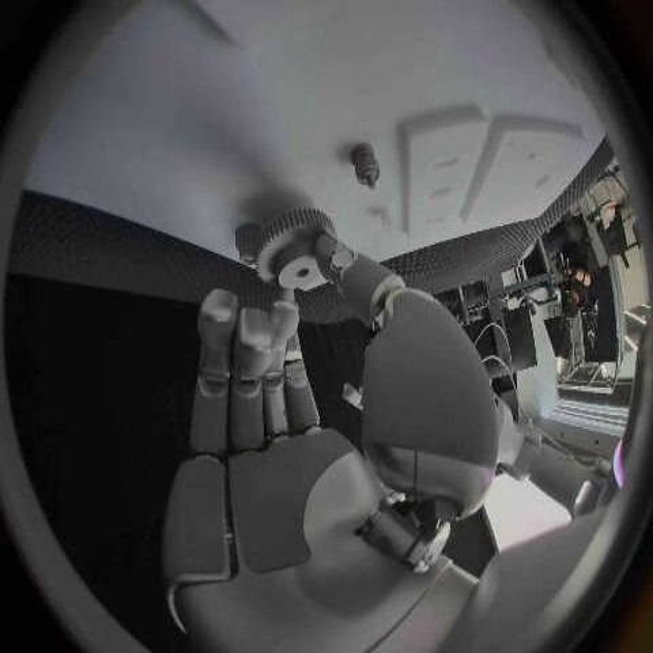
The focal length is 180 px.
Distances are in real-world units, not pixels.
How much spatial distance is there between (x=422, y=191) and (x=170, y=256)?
0.216 metres

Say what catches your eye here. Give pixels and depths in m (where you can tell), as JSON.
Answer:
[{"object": "toothed gear", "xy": [289, 255]}, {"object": "small peg", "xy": [363, 162], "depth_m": 0.082}]

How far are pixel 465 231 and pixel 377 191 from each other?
0.155 meters

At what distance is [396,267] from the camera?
0.276 m

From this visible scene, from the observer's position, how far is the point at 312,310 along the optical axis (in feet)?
1.463

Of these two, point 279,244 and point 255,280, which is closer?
point 279,244

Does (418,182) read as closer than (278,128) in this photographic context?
No

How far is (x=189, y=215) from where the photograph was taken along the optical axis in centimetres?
9.7

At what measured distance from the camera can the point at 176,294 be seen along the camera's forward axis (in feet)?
0.651

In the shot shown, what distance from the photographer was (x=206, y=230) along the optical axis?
0.382ft

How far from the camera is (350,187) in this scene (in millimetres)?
112

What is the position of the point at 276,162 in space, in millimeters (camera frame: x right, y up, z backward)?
(-24, 72, -84)

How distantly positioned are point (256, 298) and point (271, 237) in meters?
0.208

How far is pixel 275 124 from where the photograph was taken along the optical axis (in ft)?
0.211

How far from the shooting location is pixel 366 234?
17.3 cm

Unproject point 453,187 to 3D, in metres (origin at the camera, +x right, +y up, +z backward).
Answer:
(0.103, 0.086, -0.104)

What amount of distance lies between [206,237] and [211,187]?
47 millimetres

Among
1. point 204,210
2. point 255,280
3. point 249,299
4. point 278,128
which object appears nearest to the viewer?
point 278,128
